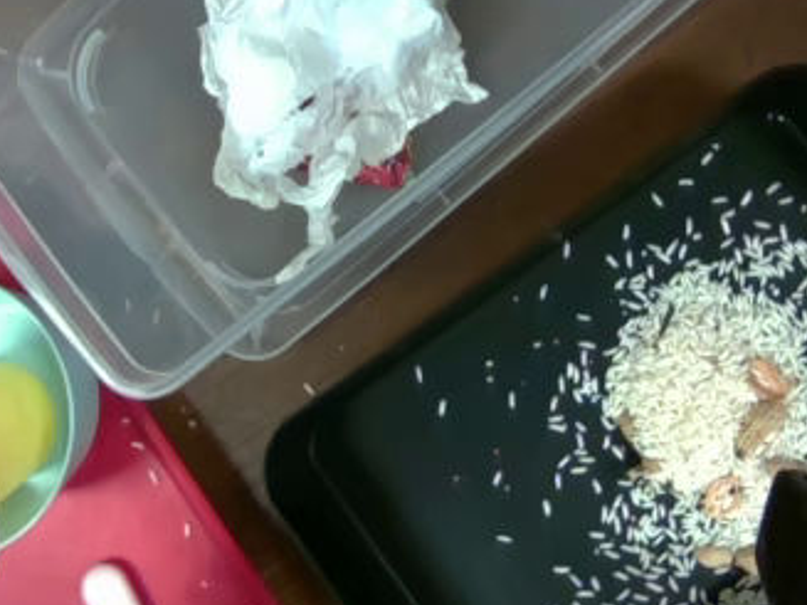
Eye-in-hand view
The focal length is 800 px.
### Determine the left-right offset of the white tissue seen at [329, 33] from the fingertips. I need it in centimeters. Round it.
Left 2 cm

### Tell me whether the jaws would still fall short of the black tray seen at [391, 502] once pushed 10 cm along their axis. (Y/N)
Y

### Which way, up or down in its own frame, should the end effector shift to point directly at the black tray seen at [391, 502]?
Down

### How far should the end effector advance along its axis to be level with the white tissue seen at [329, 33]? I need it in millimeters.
~241 mm

